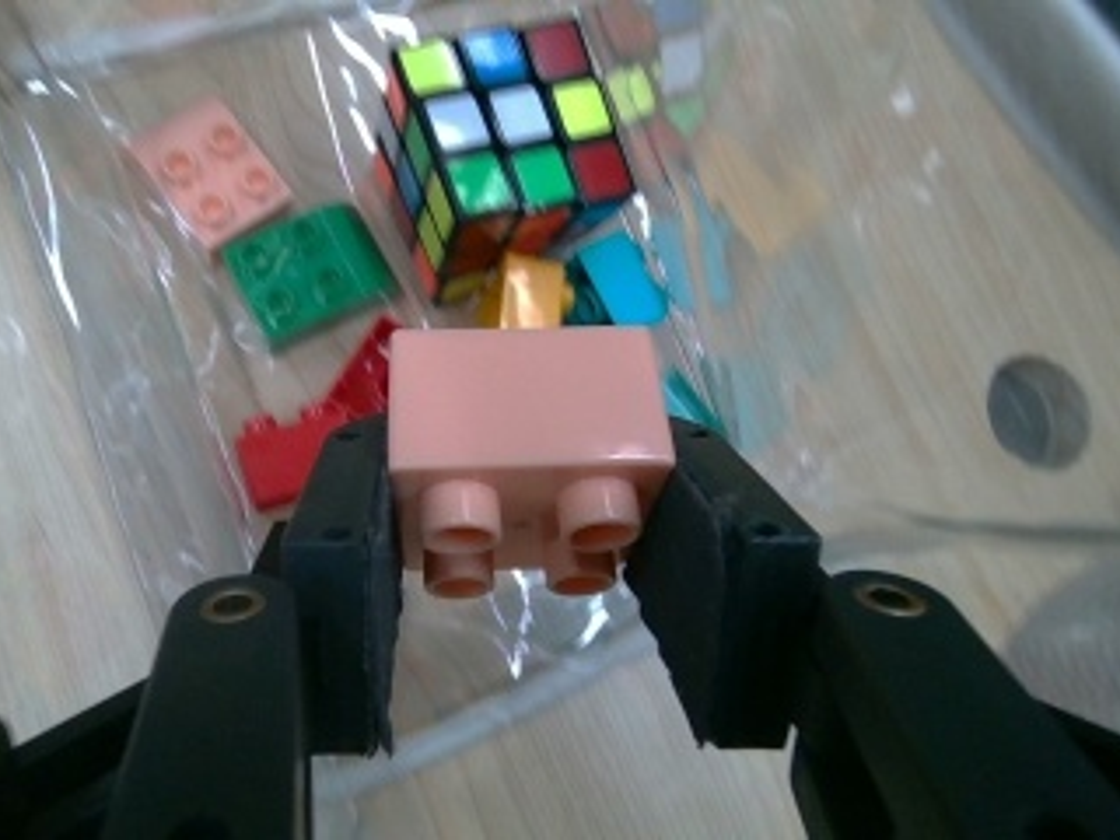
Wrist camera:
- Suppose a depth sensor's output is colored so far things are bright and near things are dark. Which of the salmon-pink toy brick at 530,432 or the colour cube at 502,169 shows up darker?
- The salmon-pink toy brick.
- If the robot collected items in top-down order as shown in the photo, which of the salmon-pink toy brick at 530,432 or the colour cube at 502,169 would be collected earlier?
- The colour cube.
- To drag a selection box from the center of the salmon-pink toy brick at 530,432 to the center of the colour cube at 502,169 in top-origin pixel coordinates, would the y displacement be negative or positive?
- Negative.
